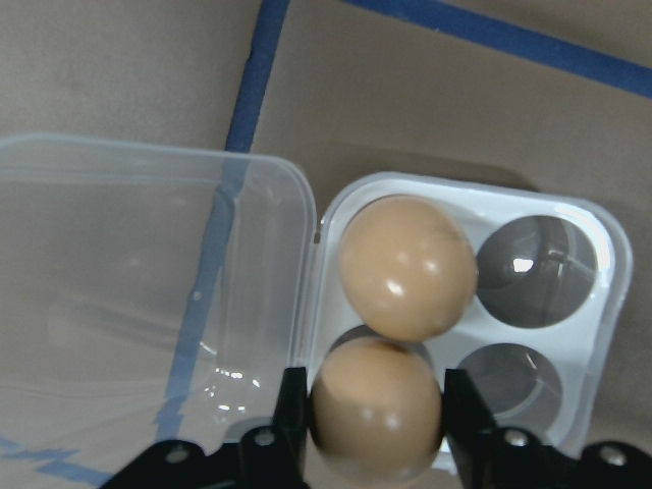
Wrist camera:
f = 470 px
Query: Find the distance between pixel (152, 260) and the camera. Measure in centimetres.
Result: 18.7 cm
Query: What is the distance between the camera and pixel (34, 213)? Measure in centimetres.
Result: 18.6 cm
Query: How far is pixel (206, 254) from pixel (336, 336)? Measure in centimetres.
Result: 6.5 cm
